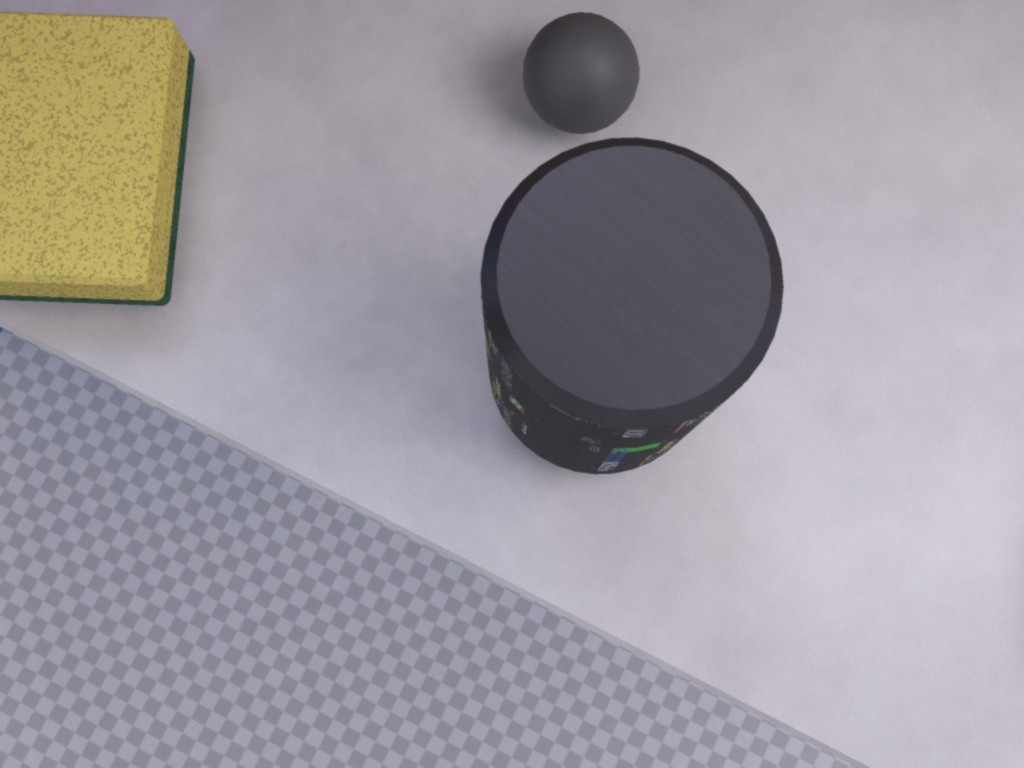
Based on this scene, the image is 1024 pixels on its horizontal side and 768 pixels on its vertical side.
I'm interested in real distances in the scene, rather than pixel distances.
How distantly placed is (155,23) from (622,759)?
815mm

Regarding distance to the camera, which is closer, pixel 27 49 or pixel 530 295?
pixel 530 295

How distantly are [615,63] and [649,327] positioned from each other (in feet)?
0.425

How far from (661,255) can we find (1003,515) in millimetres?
177

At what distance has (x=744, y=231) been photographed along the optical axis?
0.258 m

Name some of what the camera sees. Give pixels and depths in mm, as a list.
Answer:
- ball (581, 73): 343 mm

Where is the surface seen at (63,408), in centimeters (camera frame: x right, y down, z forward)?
(-44.2, 2.4, 104.7)

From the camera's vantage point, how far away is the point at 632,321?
0.253 meters

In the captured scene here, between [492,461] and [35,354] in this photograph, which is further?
[35,354]

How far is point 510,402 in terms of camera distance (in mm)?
302

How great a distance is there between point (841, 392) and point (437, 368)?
0.453 feet

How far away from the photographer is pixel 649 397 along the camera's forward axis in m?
0.250

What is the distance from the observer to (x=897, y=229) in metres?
0.373

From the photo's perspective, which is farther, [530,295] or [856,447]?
[856,447]

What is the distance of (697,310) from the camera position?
0.254 metres

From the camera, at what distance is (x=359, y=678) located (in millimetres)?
999

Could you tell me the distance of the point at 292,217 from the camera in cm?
37.4

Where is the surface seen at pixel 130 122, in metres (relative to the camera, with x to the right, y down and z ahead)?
(-0.126, -0.086, 0.351)
